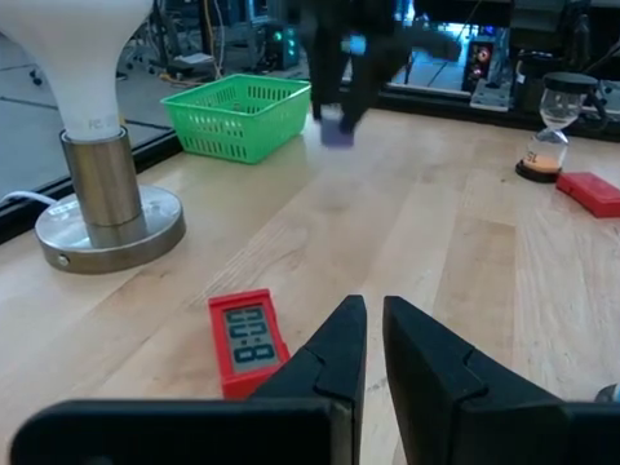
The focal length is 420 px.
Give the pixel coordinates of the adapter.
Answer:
(336,128)

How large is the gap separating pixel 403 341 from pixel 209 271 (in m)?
0.218

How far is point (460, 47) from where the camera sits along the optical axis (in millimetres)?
312

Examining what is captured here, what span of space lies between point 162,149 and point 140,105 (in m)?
3.303

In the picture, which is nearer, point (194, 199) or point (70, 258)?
point (70, 258)

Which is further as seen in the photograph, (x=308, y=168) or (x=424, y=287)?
(x=308, y=168)

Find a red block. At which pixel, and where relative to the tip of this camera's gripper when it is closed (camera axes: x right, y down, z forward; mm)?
[246,341], offset (-48, 35, 105)

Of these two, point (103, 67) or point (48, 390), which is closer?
point (48, 390)

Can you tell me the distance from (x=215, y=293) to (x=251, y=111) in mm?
344

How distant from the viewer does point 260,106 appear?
541mm

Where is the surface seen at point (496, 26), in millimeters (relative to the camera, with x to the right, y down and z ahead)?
(386, -426, 843)

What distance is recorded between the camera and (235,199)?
1.221 ft

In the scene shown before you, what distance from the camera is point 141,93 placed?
12.044 ft

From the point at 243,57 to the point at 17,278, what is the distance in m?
4.178

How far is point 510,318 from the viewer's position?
9.61 inches

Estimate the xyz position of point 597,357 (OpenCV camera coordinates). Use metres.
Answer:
(0.157, 0.068, 0.218)

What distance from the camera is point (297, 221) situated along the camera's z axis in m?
0.341

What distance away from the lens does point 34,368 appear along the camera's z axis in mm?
215

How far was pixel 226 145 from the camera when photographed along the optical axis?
0.426 m
